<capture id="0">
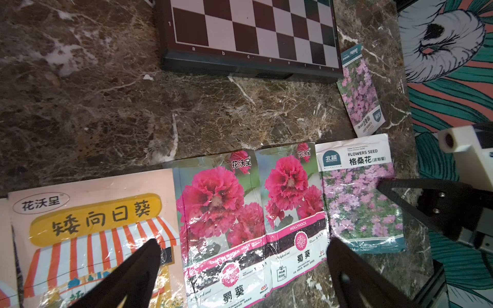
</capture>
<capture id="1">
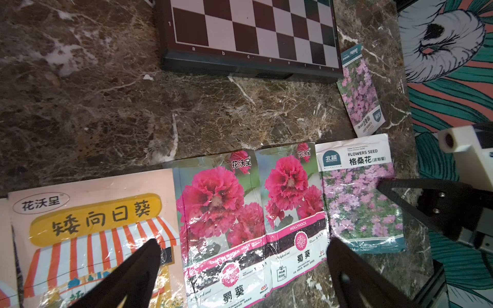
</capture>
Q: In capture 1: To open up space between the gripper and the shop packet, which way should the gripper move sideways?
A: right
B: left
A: A: right
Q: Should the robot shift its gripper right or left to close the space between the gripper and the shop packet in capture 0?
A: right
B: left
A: B: left
